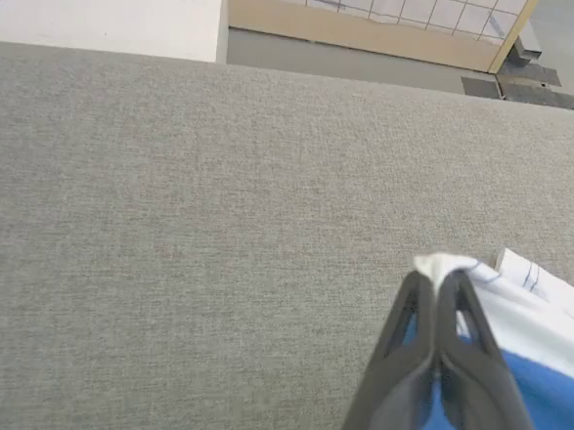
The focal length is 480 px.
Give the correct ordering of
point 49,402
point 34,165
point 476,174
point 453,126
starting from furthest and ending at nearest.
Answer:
point 453,126
point 476,174
point 34,165
point 49,402

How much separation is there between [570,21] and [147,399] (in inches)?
46.39

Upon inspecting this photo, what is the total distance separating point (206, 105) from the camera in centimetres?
26.7

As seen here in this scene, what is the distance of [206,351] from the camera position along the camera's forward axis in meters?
0.190

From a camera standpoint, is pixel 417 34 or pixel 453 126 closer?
pixel 453 126

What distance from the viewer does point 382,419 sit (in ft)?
0.217

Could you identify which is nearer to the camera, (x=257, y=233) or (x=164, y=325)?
(x=164, y=325)

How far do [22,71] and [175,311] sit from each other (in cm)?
14.9

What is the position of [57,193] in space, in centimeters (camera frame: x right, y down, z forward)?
(-9.1, -0.8, 22.4)

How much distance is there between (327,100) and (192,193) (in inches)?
3.93

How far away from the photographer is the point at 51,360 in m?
0.186

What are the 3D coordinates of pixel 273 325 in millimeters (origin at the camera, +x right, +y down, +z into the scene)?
(-6, 44, 197)

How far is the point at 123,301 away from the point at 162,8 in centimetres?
49.5

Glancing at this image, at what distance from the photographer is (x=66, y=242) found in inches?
8.32

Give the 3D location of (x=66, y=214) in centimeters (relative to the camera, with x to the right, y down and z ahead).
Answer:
(-8.6, 0.0, 21.9)

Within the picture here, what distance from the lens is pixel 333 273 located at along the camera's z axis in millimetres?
212

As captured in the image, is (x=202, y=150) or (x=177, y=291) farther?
(x=202, y=150)

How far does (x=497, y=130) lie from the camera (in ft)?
0.940

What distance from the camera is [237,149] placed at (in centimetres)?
25.0

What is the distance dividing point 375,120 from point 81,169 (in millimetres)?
146

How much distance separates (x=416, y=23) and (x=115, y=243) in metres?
0.701

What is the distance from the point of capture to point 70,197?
22.3cm

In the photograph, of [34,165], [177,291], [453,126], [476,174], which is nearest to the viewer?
[177,291]
